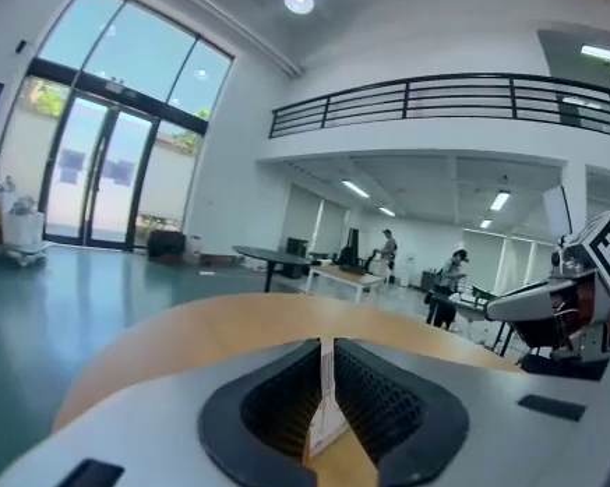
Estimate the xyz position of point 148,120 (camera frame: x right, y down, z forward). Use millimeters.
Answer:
(-2788, -2128, 2994)

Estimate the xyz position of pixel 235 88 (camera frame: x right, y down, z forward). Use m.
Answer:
(-1.500, -3.187, 3.729)

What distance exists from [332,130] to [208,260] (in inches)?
132.17

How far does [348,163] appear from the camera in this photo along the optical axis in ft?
13.149

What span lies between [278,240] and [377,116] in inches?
146.84

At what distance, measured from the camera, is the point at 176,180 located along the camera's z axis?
143.77 inches

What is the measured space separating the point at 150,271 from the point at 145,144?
2.212m

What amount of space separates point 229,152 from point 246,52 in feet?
7.637

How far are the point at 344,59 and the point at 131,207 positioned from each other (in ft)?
15.947

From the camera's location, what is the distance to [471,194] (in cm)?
357.4

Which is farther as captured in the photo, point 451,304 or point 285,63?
point 285,63

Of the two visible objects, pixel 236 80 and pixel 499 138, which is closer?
pixel 499 138

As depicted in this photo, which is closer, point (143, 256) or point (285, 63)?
point (143, 256)

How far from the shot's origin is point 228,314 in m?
0.553

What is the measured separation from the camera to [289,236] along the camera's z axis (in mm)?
5883

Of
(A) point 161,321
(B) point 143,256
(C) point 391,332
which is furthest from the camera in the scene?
(B) point 143,256

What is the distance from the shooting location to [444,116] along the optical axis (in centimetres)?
218.5

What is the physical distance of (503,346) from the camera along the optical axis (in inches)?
59.63

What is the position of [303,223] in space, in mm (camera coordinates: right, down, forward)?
(-48, -574, 6210)

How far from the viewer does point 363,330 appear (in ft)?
1.957

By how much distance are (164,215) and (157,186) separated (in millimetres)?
552

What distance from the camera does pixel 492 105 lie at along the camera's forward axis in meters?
1.812

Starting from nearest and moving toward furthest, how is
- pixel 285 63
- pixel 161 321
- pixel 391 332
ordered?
pixel 161 321 → pixel 391 332 → pixel 285 63
